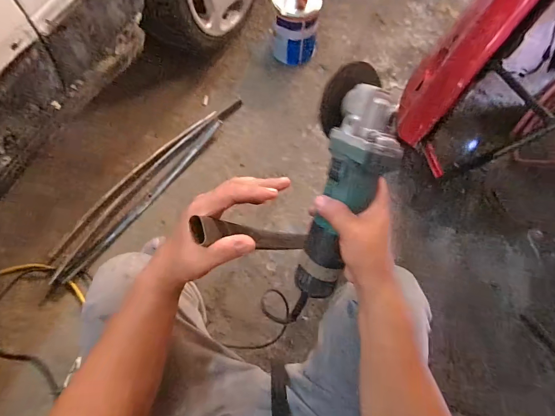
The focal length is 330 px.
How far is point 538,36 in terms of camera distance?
94.9 centimetres

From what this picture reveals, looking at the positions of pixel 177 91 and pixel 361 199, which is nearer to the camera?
pixel 361 199

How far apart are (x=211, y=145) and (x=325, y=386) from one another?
0.856m

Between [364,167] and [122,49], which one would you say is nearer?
[364,167]

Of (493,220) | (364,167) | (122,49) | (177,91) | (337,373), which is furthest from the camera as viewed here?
(177,91)

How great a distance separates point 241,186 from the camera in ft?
1.099

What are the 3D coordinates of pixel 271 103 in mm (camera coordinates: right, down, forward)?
(-22, -375, 1175)

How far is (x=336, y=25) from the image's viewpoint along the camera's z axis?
51.53 inches

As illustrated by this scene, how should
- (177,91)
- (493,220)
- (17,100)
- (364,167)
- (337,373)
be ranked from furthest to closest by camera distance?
(177,91) → (493,220) → (17,100) → (337,373) → (364,167)

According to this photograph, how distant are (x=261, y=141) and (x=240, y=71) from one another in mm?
311

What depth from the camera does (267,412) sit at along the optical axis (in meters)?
0.482

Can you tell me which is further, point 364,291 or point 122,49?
point 122,49

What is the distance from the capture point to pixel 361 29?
1.296 metres

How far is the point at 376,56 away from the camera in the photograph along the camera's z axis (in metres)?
1.283

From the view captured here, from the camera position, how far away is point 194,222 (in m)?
0.308

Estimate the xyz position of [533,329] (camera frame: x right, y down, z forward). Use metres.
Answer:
(0.691, 0.328, 0.883)

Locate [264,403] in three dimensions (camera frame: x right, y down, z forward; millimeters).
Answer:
(-19, 293, 492)

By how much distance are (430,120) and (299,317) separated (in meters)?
0.713

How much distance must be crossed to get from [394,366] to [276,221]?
71.5 cm

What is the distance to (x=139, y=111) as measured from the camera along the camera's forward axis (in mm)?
1171

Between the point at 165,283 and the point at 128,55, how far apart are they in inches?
33.80

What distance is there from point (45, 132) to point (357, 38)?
1.126m

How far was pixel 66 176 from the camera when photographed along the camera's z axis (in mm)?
1122
